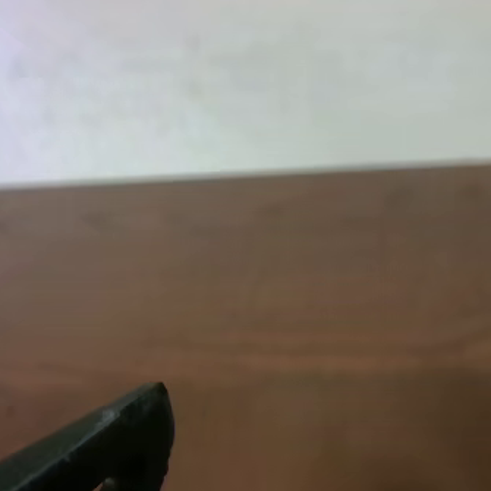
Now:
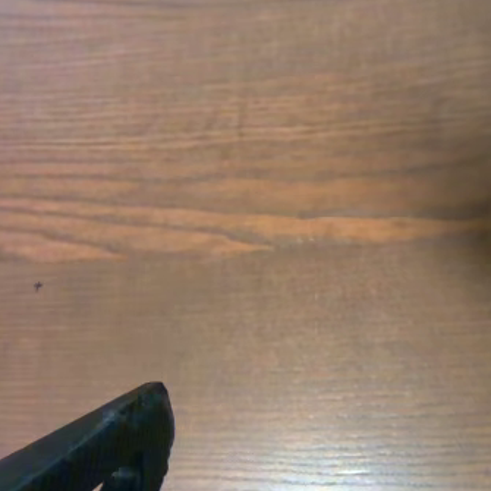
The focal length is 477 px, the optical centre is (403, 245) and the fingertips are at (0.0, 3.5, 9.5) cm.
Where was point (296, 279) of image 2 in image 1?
[288, 401]
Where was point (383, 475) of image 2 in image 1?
out of view
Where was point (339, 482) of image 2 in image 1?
out of view
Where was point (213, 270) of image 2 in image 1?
[225, 392]
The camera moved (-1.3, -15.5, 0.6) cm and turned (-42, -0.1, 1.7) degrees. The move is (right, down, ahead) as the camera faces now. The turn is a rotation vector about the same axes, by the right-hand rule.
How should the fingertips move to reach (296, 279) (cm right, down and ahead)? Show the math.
Match in image 1: (288, 401)
Lens distortion: small
With the camera's turn undone = (288, 401) rotated by (42, 0.1, -1.7) degrees = (284, 37)
Parallax in y = 37 - 279 = -242 px
Pixels from centre = 37 - 245 = -208 px
Depth = (focal length * move down - pixels from centre * move ahead) / parallax = (477 * (-15.5) - (-208) * 0.6) / (-242) = (-7393.5 - (-124.8)) / (-242) = -7268.7 / (-242) = 30.0 cm
Right of the camera = (x - centre x) * depth / focal length = (296 - 403) * 30.0 / 477 = -6.7 cm
Down from the camera = (y - centre y) * depth / focal length = (279 - 245) * 30.0 / 477 = 2.1 cm
From the fingertips = (right, down, depth) - fingertips = (-6.7, 2.1, 30.0) - (0.0, 3.5, 9.5) = (-6.7, -1.4, 20.5) cm
Between the fingers? no
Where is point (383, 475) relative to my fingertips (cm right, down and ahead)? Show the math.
Match in image 1: out of view, so can't triangulate
Depth: about 26.6 cm
Right of the camera = (x - centre x) * depth / focal length = (383 - 403) * 26.6 / 477 = -1.1 cm
Down from the camera = (y - centre y) * depth / focal length = (475 - 245) * 26.6 / 477 = 12.8 cm
From the fingertips = (right, down, depth) - fingertips = (-1.1, 12.8, 26.6) - (0.0, 3.5, 9.5) = (-1.1, 9.3, 17.1) cm
Between the fingers? no
